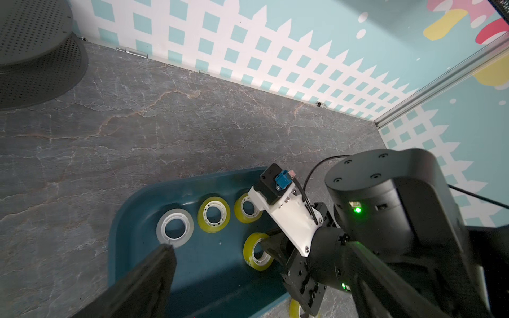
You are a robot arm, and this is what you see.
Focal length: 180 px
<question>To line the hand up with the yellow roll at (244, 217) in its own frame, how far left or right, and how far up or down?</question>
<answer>Left: 1.9 cm, down: 13.1 cm.</answer>
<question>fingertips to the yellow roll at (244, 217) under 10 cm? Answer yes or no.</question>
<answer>No.</answer>
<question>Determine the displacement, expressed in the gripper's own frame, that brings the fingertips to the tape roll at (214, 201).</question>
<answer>Left: 6.5 cm, down: 10.0 cm, forward: 15.5 cm.</answer>
